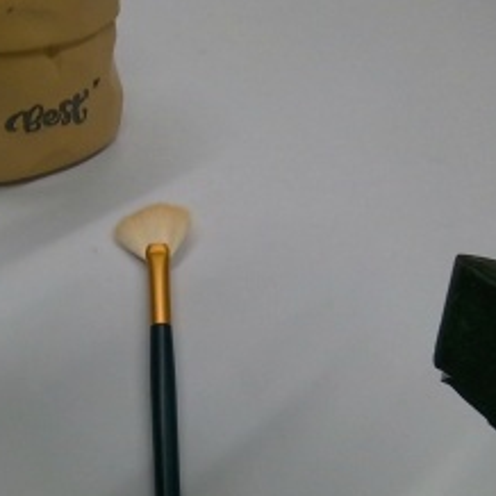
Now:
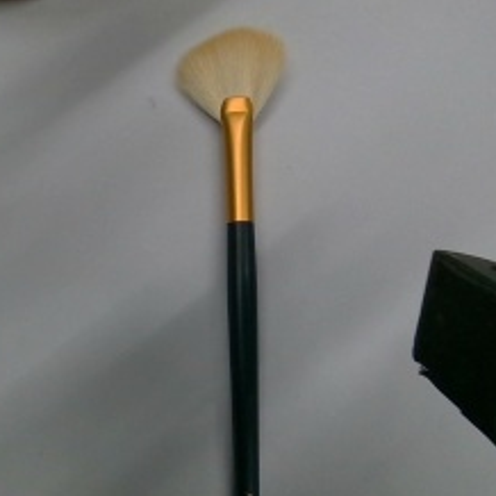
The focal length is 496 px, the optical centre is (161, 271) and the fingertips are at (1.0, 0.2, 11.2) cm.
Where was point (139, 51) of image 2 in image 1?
[87, 217]
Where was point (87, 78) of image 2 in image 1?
[46, 233]
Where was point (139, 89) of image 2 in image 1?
[86, 241]
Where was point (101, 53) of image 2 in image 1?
[58, 218]
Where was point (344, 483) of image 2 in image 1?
out of view
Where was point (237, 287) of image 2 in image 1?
[160, 366]
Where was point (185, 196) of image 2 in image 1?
[116, 309]
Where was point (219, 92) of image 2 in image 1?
[144, 240]
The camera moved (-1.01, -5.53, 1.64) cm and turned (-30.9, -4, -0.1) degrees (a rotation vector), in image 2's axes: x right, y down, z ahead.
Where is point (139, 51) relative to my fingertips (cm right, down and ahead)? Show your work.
Same point in image 1: (87, 217)
Lens distortion: small
With the camera's turn undone = (87, 217) rotated by (30.9, 4, 0.1) degrees = (110, -102)
Disparity in y = -102 − 51 = -153 px
Pixels from centre = -102 − 271 = -373 px
Depth = (focal length × move down − pixels from centre × move ahead) ÷ disparity = (496 × (-5.53) − (-373) × 1.64) ÷ (-153) = (-2742.88 − (-611.72)) ÷ (-153) = -2131.16 ÷ (-153) = 13.9 cm
Right of the camera = (x − centre x) × depth ÷ focal length = (139 − 161) × 13.9 ÷ 496 = -0.6 cm
Down from the camera = (y − centre y) × depth ÷ focal length = (51 − 271) × 13.9 ÷ 496 = -6.2 cm
From the fingertips = (right, down, depth) − fingertips = (-0.6, -6.2, 13.9) − (1.0, 0.2, 11.2) = (-1.6, -6.4, 2.7) cm
Would closing now pinch that exact spot? no
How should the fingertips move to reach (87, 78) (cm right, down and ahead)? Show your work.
Same point in image 1: (46, 233)
Lens distortion: small
With the camera's turn undone = (46, 233) rotated by (30.9, 4, 0.1) degrees = (62, -77)
Disparity in y = -77 − 78 = -155 px
Pixels from centre = -77 − 271 = -348 px
Depth = (focal length × move down − pixels from centre × move ahead) ÷ disparity = (496 × (-5.53) − (-348) × 1.64) ÷ (-155) = (-2742.88 − (-570.72)) ÷ (-155) = -2172.16 ÷ (-155) = 14.0 cm
Right of the camera = (x − centre x) × depth ÷ focal length = (87 − 161) × 14.0 ÷ 496 = -2.1 cm
Down from the camera = (y − centre y) × depth ÷ focal length = (78 − 271) × 14.0 ÷ 496 = -5.4 cm
From the fingertips = (right, down, depth) − fingertips = (-2.1, -5.4, 14.0) − (1.0, 0.2, 11.2) = (-3.1, -5.6, 2.8) cm
Would closing now pinch that exact spot? no
